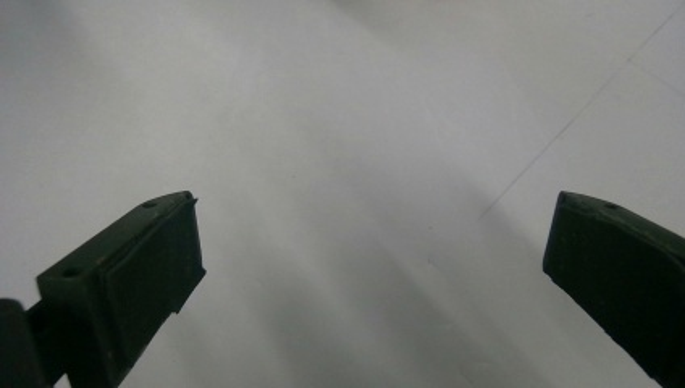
### For my depth test, please say which of the point at (x=167, y=75) and the point at (x=34, y=165) is the farther object.
(a) the point at (x=34, y=165)
(b) the point at (x=167, y=75)
b

### For my depth test, please say which of the point at (x=395, y=231) and the point at (x=374, y=96) is the farther object.
(a) the point at (x=374, y=96)
(b) the point at (x=395, y=231)
a

### For my depth test, please say which of the point at (x=650, y=194) and the point at (x=634, y=222) is the farther object.
(a) the point at (x=634, y=222)
(b) the point at (x=650, y=194)
b

### What's the depth to the point at (x=516, y=67)?
(a) 31.8 centimeters
(b) 55.8 centimeters
(c) 18.1 centimeters
(d) 10.3 centimeters
c

### Estimate how far the point at (x=650, y=194) lies from the point at (x=374, y=96) in the physical scene.
(a) 13.1 centimeters
(b) 7.1 centimeters
a

